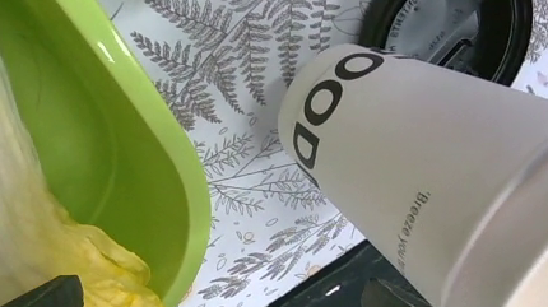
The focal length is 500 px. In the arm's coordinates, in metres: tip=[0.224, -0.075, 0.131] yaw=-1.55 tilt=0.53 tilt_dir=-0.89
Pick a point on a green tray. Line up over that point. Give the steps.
Green tray: pixel (119, 161)
Going straight down, the gripper lands at: (174, 220)
Offset right in the picture ≈ -0.007 m
Offset up in the picture ≈ 0.003 m
Picture right, in the arm's axes = (cos(yaw), sin(yaw)) = (cos(-1.55), sin(-1.55)) = (0.021, -1.000)
Picture up, in the arm's axes = (-sin(yaw), cos(yaw)) = (1.000, 0.021)
Move = offset right × picture right + offset up × picture up = -0.007 × (0.021, -1.000) + 0.003 × (1.000, 0.021) = (0.003, 0.007) m
Target = tip + move = (0.224, -0.075) + (0.003, 0.007) = (0.227, -0.068) m
Length of the move = √(0.003² + 0.007²) = 0.008 m
Lined up before the move (within 0.02 m)? 0.008 < 0.02, so yes
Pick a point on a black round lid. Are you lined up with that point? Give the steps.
Black round lid: pixel (454, 10)
Going straight down, the gripper lands at: (174, 220)
Offset right in the picture ≈ 0.175 m
Offset up in the picture ≈ 0.053 m
Picture right, in the arm's axes = (cos(yaw), sin(yaw)) = (cos(-1.55), sin(-1.55)) = (0.021, -1.000)
Picture up, in the arm's axes = (-sin(yaw), cos(yaw)) = (1.000, 0.021)
Move = offset right × picture right + offset up × picture up = 0.175 × (0.021, -1.000) + 0.053 × (1.000, 0.021) = (0.057, -0.174) m
Target = tip + move = (0.224, -0.075) + (0.057, -0.174) = (0.281, -0.249) m
Length of the move = √(0.057² + (-0.174)²) = 0.183 m
Lined up (within 0.02 m)? 0.183 ≥ 0.02, so no
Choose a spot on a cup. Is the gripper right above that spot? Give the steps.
Cup: pixel (445, 163)
Going straight down, the gripper lands at: (174, 220)
Offset right in the picture ≈ 0.072 m
Offset up in the picture ≈ 0.031 m
Picture right, in the arm's axes = (cos(yaw), sin(yaw)) = (cos(-1.55), sin(-1.55)) = (0.021, -1.000)
Picture up, in the arm's axes = (-sin(yaw), cos(yaw)) = (1.000, 0.021)
Move = offset right × picture right + offset up × picture up = 0.072 × (0.021, -1.000) + 0.031 × (1.000, 0.021) = (0.033, -0.071) m
Target = tip + move = (0.224, -0.075) + (0.033, -0.071) = (0.257, -0.146) m
Length of the move = √(0.033² + (-0.071)²) = 0.078 m
Lined up (within 0.02 m)? 0.078 ≥ 0.02, so no
